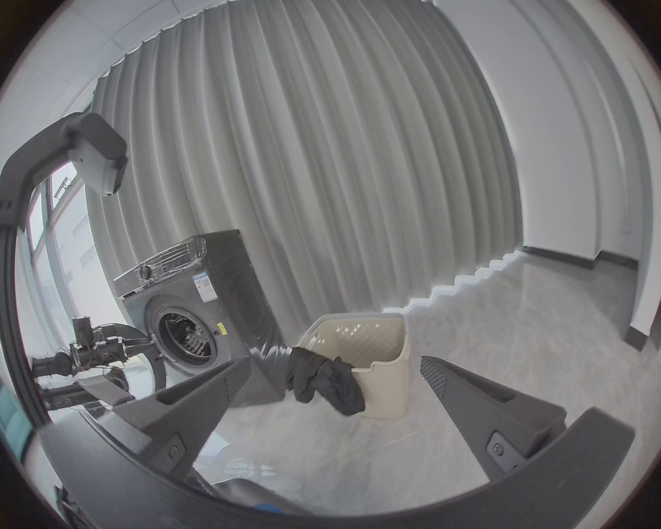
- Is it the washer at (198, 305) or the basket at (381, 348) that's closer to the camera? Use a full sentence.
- Checking the washer at (198, 305) against the basket at (381, 348), the one with less depth is the washer.
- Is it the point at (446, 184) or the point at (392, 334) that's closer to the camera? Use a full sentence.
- Checking the point at (446, 184) against the point at (392, 334), the one with less depth is the point at (392, 334).
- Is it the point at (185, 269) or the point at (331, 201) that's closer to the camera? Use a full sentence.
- Checking the point at (185, 269) against the point at (331, 201), the one with less depth is the point at (185, 269).
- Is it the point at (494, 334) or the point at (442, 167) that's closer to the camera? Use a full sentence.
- Checking the point at (494, 334) against the point at (442, 167), the one with less depth is the point at (494, 334).
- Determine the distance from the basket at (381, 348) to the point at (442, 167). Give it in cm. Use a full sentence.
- The straight-line distance between the basket at (381, 348) and the point at (442, 167) is 116.2 cm.
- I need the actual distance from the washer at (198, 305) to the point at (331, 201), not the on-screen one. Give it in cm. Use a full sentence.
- As the crow flies, the washer at (198, 305) to the point at (331, 201) is 82.1 cm.
